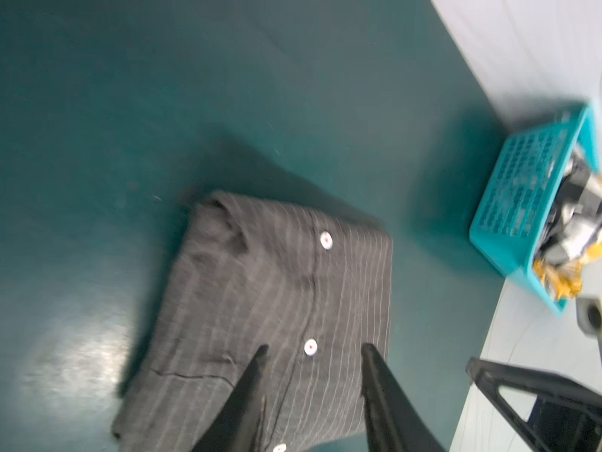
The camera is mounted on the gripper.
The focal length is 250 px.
The depth of the point at (298,87) is 0.218 meters.
From the viewpoint of this photo, the point at (240,391) is 0.075 meters away.
Out of the point at (227,78) and the point at (483,263), the one further from the camera is the point at (483,263).
Comparing the point at (523,190) with the point at (365,199), the object at greater depth is the point at (523,190).
The camera sees the point at (487,43) at a depth of 0.317 meters.
The point at (483,263) and the point at (523,190) are 0.175 meters apart.
